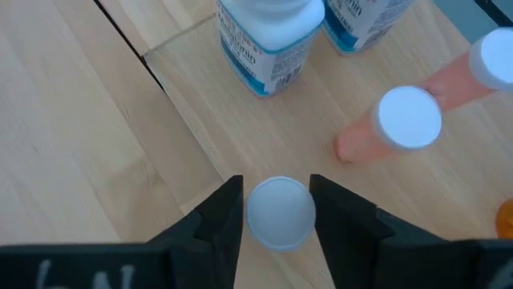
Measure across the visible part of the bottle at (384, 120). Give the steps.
True size ≈ 2.2 cm
Endpoints: (380, 100), (392, 151)
Size in the image = √((392 - 380)² + (151 - 100)²) = 52 px
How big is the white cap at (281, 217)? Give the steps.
True size ≈ 2.6 cm
Endpoints: (281, 177), (281, 250)
Size in the image = 250 - 177 = 73 px
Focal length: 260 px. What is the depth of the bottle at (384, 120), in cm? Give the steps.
Distance from the camera = focal length · true size / size in the image = 260 · 2.2 / 52 = 11.0 cm
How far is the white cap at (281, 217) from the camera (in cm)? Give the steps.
Distance from the camera = focal length · true size / size in the image = 260 · 2.6 / 73 = 9.3 cm
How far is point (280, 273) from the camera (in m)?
0.19
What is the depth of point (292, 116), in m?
0.17
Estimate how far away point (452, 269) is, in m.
0.04
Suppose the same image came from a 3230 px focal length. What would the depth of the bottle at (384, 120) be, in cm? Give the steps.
Distance from the camera = focal length · true size / size in the image = 3230 · 2.2 / 52 = 136.7 cm
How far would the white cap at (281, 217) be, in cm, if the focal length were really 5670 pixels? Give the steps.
Distance from the camera = focal length · true size / size in the image = 5670 · 2.6 / 73 = 201.9 cm
